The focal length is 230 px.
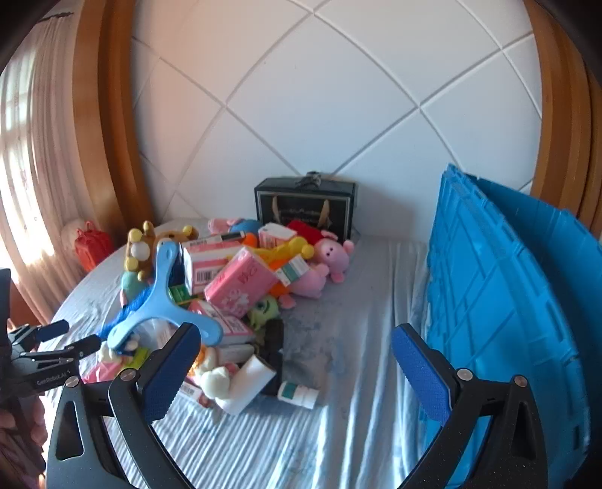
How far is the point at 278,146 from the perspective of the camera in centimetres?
48.9
